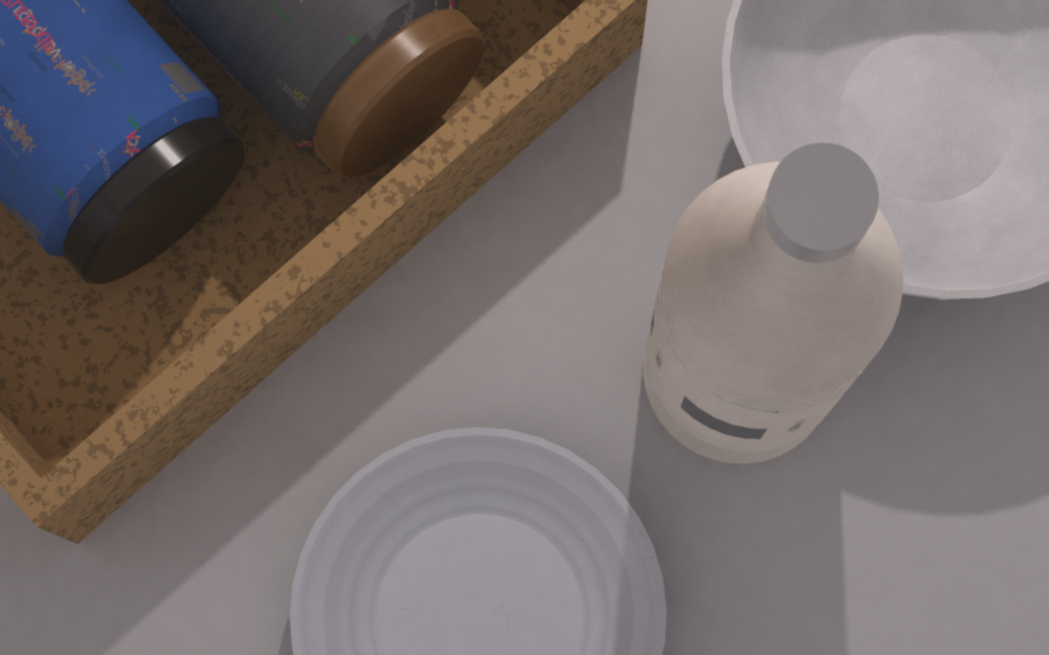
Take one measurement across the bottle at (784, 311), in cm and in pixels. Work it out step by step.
Actual span: about 7.4 cm
Opposite edges: (677, 223), (859, 373)
Apparent span = sqrt((859 - 677)^2 + (373 - 223)^2) = 236 px
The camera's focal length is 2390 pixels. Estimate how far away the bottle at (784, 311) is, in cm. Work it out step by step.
Depth = focal length * actual span / apparent span = 2390 * 7.4 / 236 = 74.9 cm
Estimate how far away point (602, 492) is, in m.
0.915
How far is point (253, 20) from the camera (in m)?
0.884
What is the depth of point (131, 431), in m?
0.867
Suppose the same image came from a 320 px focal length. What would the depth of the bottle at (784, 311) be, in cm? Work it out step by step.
Depth = focal length * actual span / apparent span = 320 * 7.4 / 236 = 10.0 cm
